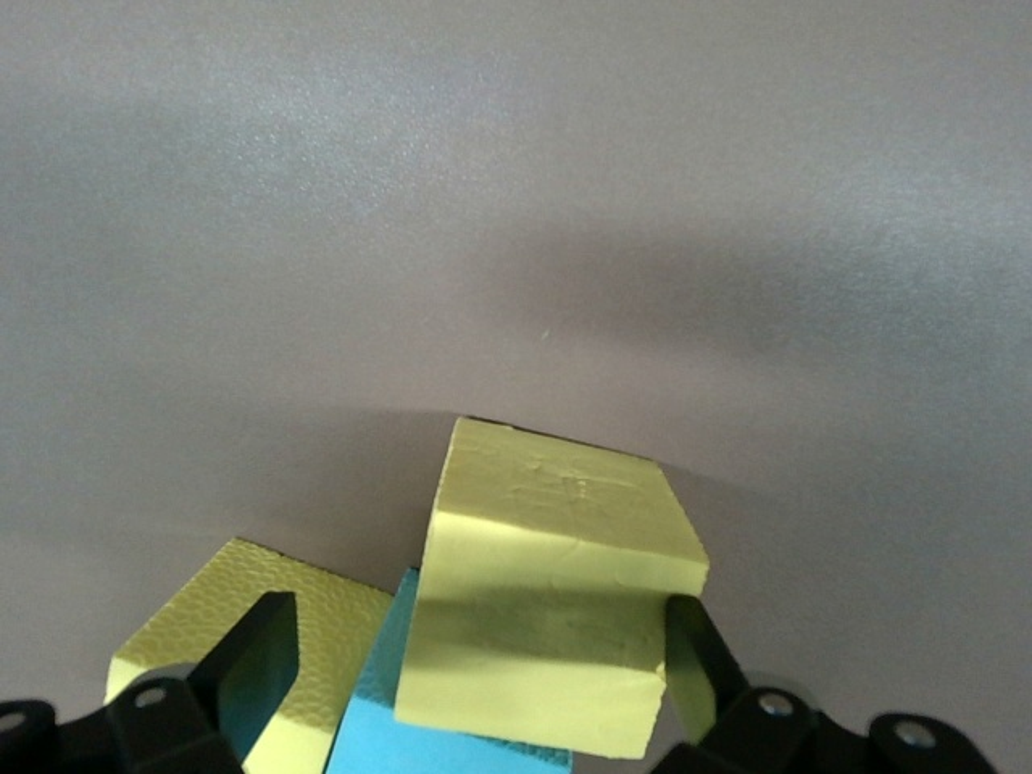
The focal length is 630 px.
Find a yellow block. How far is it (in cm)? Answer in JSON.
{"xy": [560, 540], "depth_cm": 13.7}
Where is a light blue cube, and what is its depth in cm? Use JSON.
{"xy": [374, 742], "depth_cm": 15.7}
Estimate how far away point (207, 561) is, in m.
0.22
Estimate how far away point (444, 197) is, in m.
0.18
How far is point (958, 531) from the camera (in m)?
0.19
